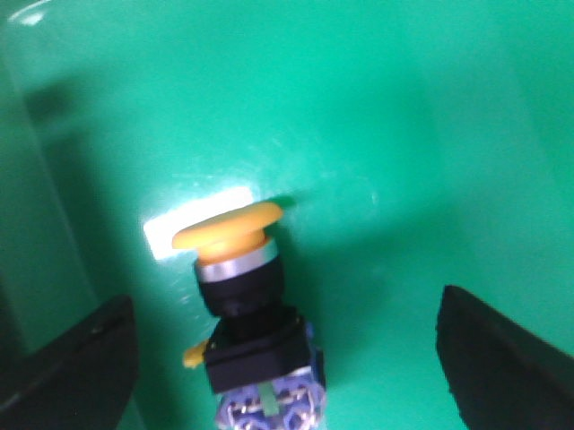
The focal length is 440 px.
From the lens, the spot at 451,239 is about seventeen centimetres away.
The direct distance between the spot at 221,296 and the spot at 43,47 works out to twelve centimetres.
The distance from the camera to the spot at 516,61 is seventeen centimetres.
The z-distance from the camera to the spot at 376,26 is seventeen centimetres.
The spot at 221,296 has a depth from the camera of fourteen centimetres.
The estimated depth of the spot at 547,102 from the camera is seventeen centimetres.
